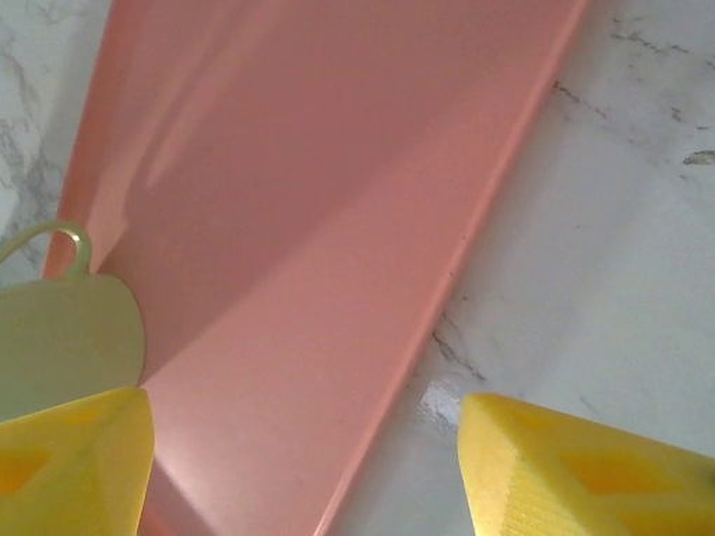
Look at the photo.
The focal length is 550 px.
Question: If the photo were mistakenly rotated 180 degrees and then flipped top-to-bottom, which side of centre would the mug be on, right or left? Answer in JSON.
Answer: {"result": "right"}

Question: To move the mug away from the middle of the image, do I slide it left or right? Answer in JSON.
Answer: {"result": "left"}

